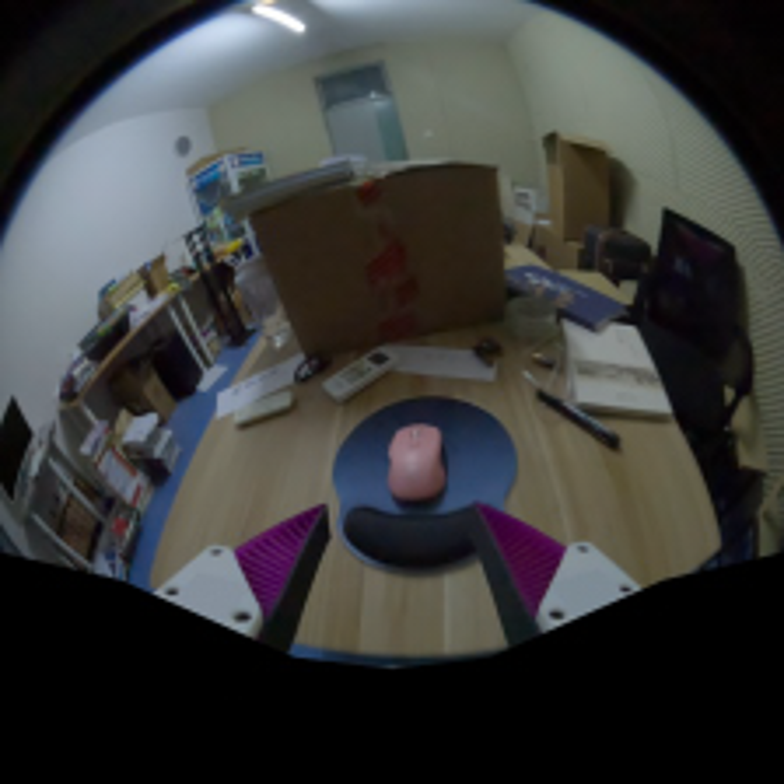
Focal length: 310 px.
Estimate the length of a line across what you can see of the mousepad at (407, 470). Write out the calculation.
Physical size ~ 22.2 cm
Opposite edges: (340, 496), (504, 433)
Size in pixels = sqrt((504 - 340)**2 + (496 - 433)**2) = 176 px
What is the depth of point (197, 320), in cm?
244.2
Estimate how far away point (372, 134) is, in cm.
254.5
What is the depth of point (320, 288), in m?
0.502
